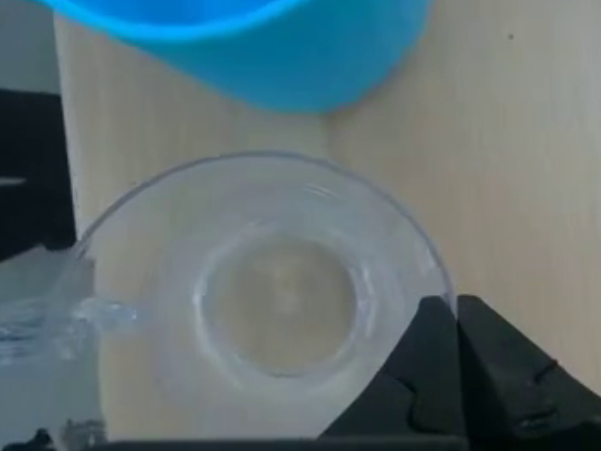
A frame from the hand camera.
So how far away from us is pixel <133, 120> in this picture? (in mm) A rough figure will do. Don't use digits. One hundred ninety-nine millimetres.
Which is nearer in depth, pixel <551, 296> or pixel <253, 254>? Pixel <551, 296>.
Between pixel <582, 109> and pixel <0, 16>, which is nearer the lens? Pixel <582, 109>.
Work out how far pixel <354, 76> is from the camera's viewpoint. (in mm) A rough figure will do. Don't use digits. One hundred forty-eight millimetres.
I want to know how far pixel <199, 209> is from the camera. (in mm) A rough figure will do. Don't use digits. One hundred ninety-six millimetres.
